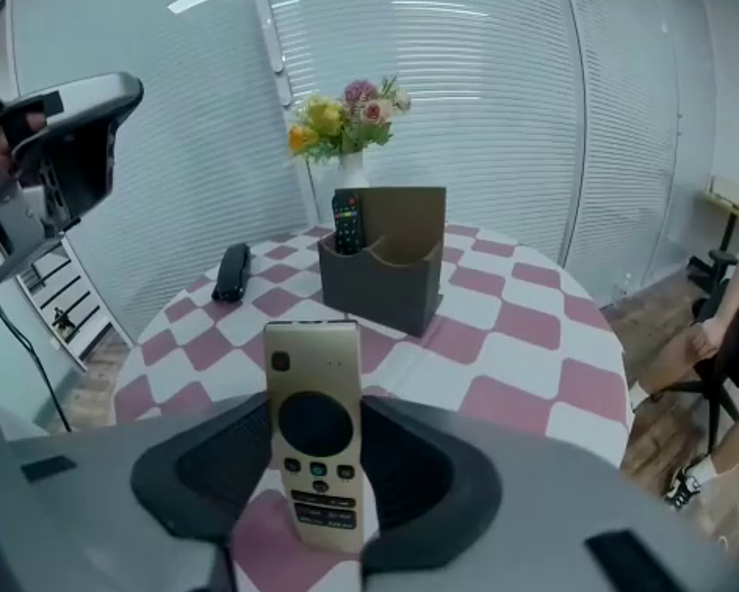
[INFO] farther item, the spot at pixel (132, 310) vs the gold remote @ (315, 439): The spot at pixel (132, 310)
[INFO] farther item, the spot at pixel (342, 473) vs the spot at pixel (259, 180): The spot at pixel (259, 180)
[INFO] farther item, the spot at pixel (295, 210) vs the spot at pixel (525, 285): The spot at pixel (295, 210)
